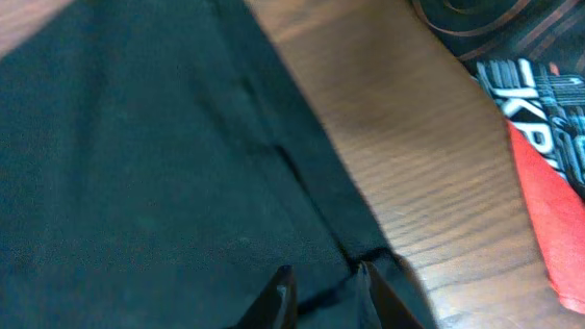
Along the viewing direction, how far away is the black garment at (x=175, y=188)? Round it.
21 cm
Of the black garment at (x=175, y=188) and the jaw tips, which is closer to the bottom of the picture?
the jaw tips
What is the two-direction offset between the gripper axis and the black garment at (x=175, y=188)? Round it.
left: 9 cm / down: 3 cm
